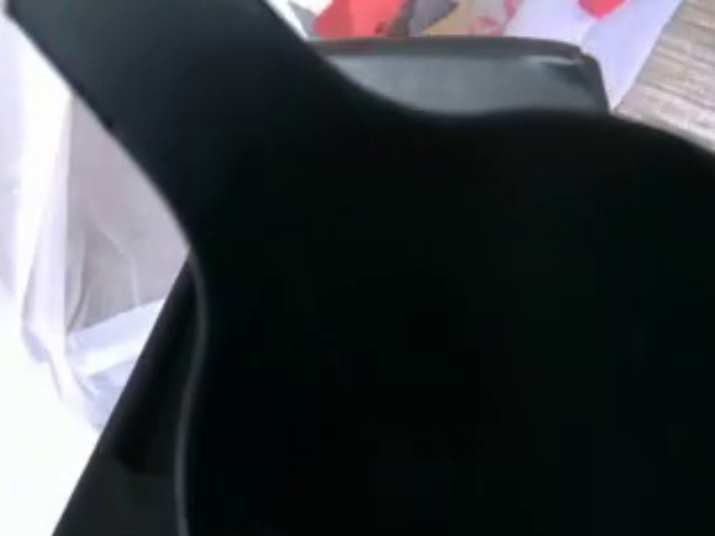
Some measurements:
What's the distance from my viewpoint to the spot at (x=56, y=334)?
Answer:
The spot at (x=56, y=334) lies at roughly 8.2 inches from the camera.
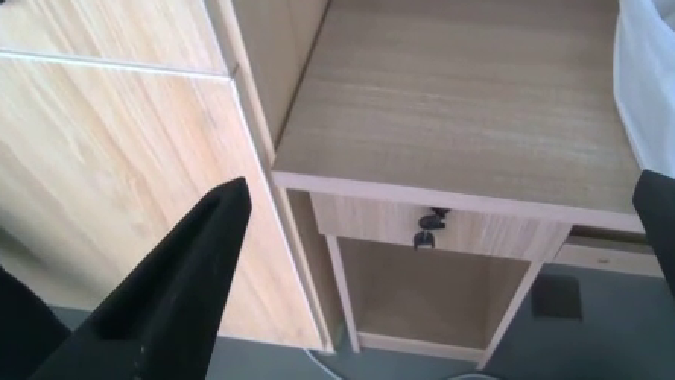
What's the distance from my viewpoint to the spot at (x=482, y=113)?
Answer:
The spot at (x=482, y=113) lies at roughly 21.1 inches from the camera.
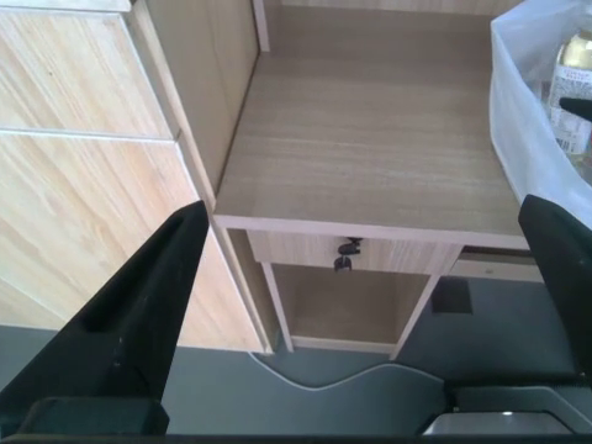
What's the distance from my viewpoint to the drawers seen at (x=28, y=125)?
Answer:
The drawers seen at (x=28, y=125) lies at roughly 16.3 inches from the camera.
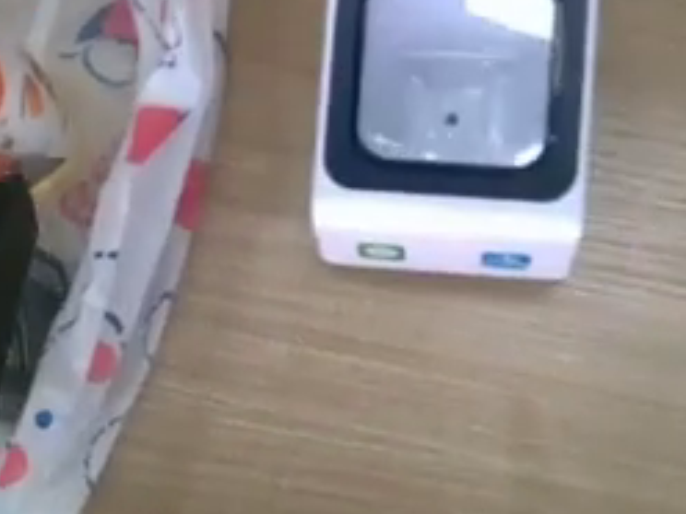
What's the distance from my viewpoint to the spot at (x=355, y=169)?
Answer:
The spot at (x=355, y=169) lies at roughly 11.7 inches from the camera.
